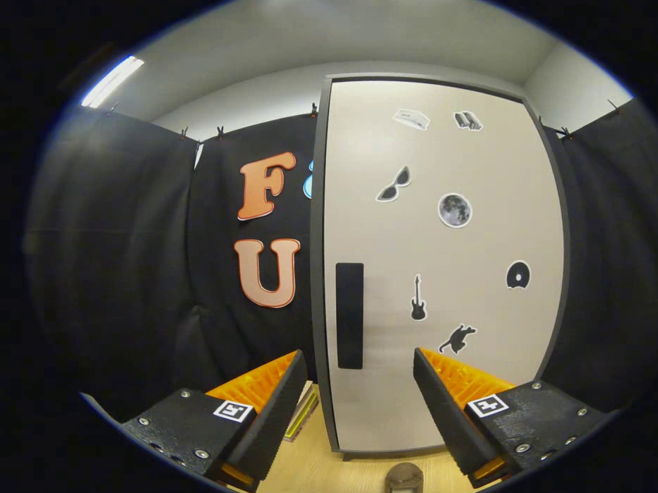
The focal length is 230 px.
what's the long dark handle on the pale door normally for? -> It's for gripping the door to open or close it.
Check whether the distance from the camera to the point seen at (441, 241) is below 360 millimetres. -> Yes.
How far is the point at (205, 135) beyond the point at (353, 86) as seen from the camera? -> Close to 768 millimetres.
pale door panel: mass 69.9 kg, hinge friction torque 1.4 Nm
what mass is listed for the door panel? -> The door panel's mass is listed as 69.9 kg.
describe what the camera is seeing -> A gripper with orange and black fingers faces a pale door covered in stickers, with black curtains and big orange letters behind it.
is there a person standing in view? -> No, nobody's visible.
